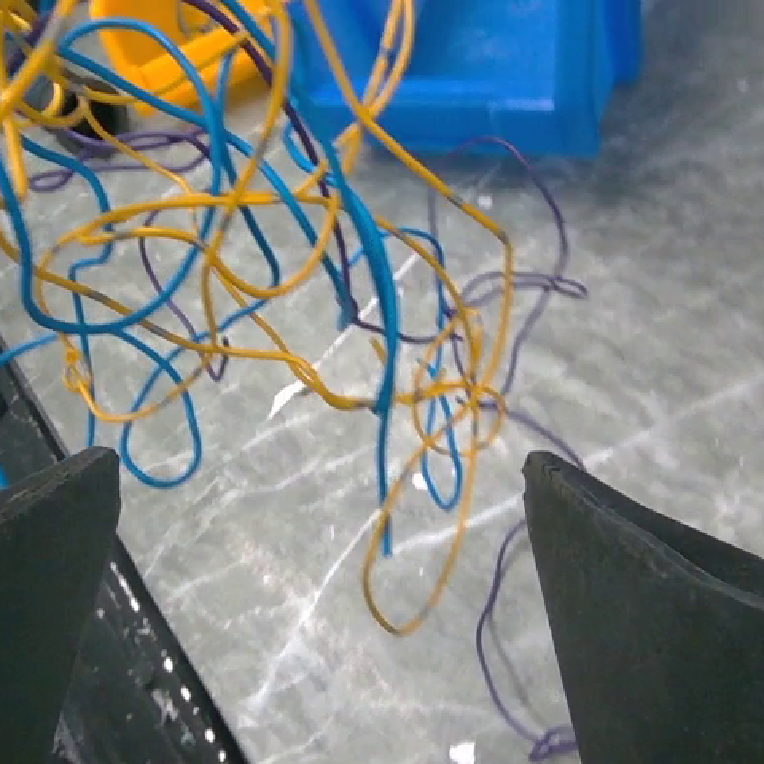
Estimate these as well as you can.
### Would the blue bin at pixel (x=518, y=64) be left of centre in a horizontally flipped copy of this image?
yes

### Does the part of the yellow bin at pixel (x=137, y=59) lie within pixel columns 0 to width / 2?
yes

